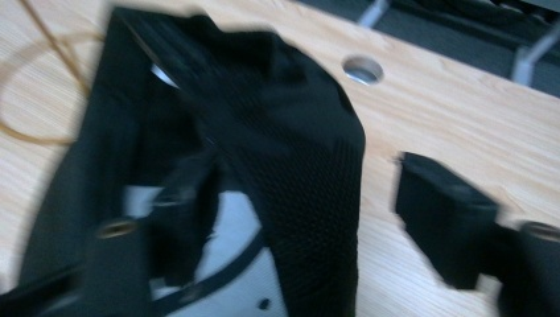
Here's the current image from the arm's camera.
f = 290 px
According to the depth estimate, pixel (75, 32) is 342 mm from the camera.
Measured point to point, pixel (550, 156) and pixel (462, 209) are 331 mm apart.
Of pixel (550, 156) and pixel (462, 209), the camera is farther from pixel (550, 156).
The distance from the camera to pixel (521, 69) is 1331 mm.
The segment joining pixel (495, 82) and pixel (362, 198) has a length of 256 mm.
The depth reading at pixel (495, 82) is 354 mm.
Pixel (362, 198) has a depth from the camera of 252 mm.
